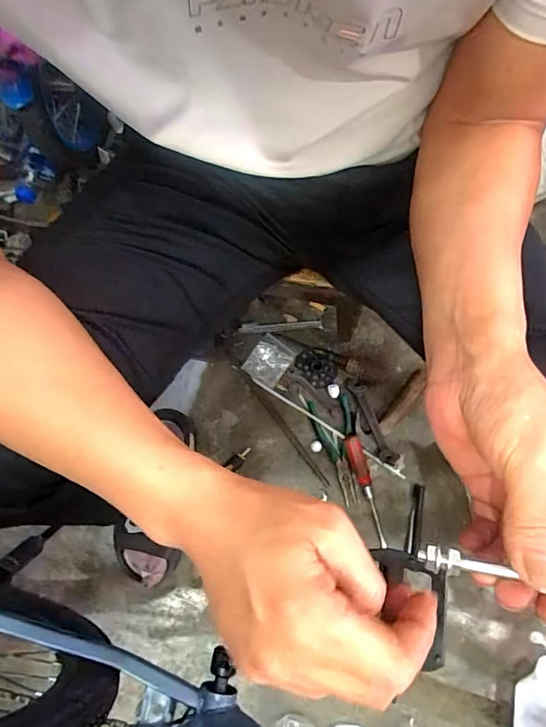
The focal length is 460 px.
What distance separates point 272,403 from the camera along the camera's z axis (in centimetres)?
83.8

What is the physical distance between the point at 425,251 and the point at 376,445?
0.498 metres

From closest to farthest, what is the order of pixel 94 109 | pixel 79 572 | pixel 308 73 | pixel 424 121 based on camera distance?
1. pixel 308 73
2. pixel 424 121
3. pixel 79 572
4. pixel 94 109

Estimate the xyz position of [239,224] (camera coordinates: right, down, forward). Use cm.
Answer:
(-3.2, -13.3, 44.0)

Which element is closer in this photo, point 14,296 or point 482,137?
point 14,296

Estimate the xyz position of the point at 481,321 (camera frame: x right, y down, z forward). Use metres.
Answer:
(0.125, -0.025, 0.276)

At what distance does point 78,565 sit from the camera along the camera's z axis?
774 millimetres

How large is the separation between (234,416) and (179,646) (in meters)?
0.383

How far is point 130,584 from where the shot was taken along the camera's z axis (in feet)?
2.521

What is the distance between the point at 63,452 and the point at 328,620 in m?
0.163

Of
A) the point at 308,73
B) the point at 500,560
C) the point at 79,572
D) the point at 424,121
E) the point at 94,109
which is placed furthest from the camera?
the point at 94,109

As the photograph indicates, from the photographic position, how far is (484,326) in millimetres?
273

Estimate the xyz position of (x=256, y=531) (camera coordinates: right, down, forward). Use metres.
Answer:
(-0.008, 0.081, 0.221)

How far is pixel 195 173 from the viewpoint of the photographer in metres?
0.414

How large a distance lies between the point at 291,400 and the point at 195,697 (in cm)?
46.4

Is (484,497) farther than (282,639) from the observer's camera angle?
Yes

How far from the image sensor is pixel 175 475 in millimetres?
246

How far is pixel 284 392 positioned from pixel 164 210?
18.98 inches

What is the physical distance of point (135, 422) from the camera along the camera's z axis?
0.263 m

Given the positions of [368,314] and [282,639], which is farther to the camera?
[368,314]

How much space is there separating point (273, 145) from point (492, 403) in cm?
25.6

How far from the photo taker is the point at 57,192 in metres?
0.891

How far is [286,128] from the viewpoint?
0.357 metres
